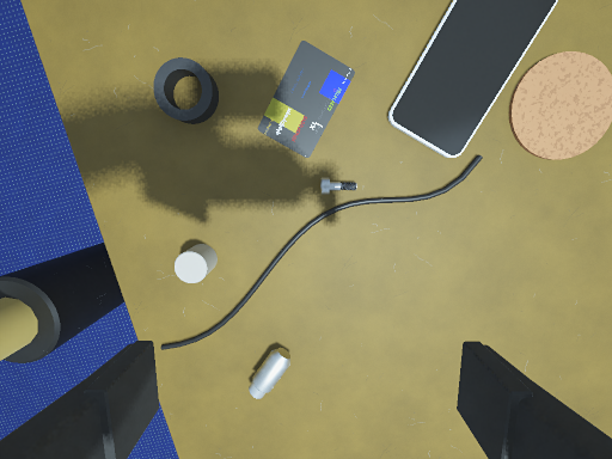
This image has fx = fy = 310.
The range from the camera to the coaster at pixel 562,105 is 27.2 cm.
Measured from the camera, the phone at pixel 465,69 is 26.5 cm away.
Seen from the camera, the card at pixel 306,99 lies at a depth of 27.8 cm.
From the viewpoint of this photo, the spot at 175,338 is 32.2 cm away.
Of the cylinder at pixel 195,263 and the spot at 396,440, the more remote from the camera is the spot at 396,440.
The camera's distance to the plug at pixel 269,372 comes out to 30.2 cm.
